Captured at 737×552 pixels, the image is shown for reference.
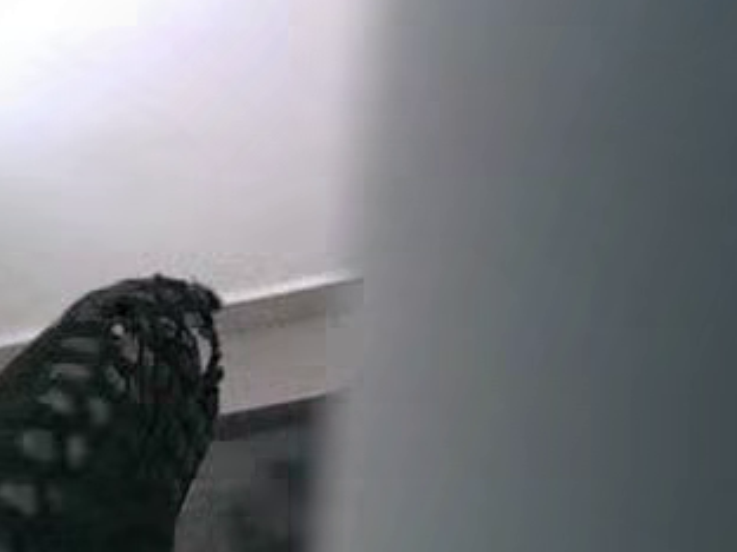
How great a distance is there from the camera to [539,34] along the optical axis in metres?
0.054

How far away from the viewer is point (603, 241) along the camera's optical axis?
51 mm

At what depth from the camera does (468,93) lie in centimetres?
5.5

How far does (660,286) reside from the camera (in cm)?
5.1

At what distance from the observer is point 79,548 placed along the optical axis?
0.216 ft

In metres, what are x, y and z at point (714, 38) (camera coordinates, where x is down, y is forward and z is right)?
(-0.013, 0.051, 0.019)

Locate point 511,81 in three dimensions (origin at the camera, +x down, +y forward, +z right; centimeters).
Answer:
(-1.1, 5.6, 0.9)

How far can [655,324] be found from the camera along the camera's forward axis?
5.1 cm

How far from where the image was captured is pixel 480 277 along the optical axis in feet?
0.198

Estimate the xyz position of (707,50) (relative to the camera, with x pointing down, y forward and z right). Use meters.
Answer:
(-0.012, 0.052, 0.019)

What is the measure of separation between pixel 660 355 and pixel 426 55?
2.1 cm

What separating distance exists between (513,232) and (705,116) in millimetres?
15

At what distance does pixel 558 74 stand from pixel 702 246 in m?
0.013

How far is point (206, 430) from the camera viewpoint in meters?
0.090

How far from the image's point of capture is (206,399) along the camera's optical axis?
9.0cm

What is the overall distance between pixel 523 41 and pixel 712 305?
19 millimetres
